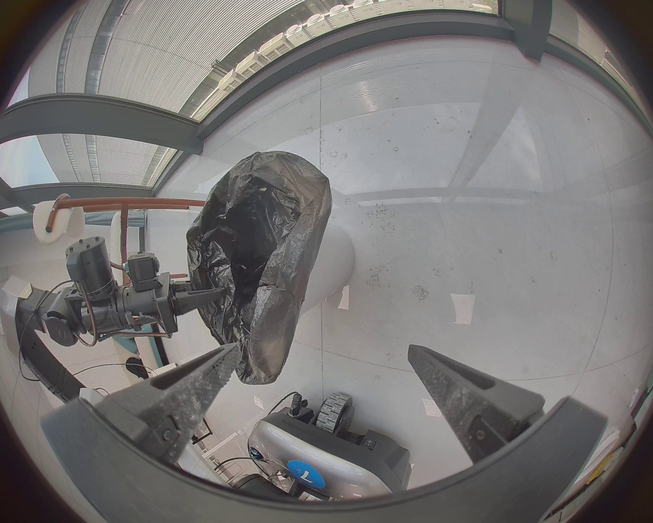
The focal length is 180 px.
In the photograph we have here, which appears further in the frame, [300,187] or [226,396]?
[226,396]

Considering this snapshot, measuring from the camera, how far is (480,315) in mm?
286

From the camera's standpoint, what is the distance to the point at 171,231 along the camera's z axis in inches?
41.83

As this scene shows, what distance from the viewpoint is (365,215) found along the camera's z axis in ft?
1.280

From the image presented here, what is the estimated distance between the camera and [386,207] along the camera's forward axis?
365 millimetres

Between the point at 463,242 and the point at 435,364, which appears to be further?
the point at 463,242

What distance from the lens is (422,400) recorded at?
35.0 centimetres

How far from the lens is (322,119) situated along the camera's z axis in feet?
1.335

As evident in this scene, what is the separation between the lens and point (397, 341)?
0.380m

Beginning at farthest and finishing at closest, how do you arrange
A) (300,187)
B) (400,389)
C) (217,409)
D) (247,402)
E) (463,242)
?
1. (217,409)
2. (247,402)
3. (400,389)
4. (463,242)
5. (300,187)

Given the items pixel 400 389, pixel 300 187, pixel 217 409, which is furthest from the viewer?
pixel 217 409

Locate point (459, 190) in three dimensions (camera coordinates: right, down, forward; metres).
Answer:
(0.271, -0.147, 0.287)

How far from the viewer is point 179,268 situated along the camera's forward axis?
100.6 centimetres

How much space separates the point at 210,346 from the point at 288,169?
1.188 m

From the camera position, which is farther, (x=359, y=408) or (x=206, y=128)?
(x=206, y=128)

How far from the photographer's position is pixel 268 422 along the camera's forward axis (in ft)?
1.076

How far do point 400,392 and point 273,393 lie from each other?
533 mm

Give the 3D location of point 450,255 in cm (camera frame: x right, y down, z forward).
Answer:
(25.5, -1.6, 31.1)

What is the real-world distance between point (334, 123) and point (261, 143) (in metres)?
0.286

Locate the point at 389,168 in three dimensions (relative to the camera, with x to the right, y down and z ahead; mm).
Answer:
(143, -211, 348)

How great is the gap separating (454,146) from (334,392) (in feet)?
2.370

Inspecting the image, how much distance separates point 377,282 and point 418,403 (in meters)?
0.353

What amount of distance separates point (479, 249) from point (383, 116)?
36.6 centimetres
